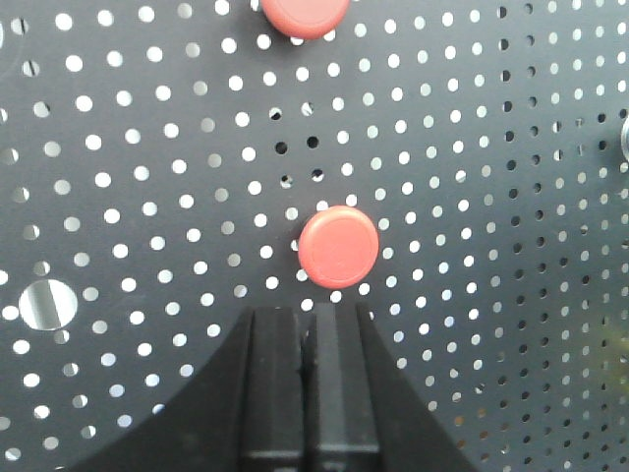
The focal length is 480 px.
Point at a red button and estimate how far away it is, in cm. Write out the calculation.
Position in the image: (339, 245)
Endpoints: (309, 276), (368, 217)
Span in the image = √((368 - 309)² + (276 - 217)²) = 83 px
Real span ≈ 4.0 cm
Distance from the camera = focal length × real span / span in the image = 480 × 4.0 / 83 = 23.1 cm
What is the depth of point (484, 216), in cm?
27.7
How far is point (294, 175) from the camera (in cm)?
23.7
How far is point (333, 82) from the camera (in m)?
0.235
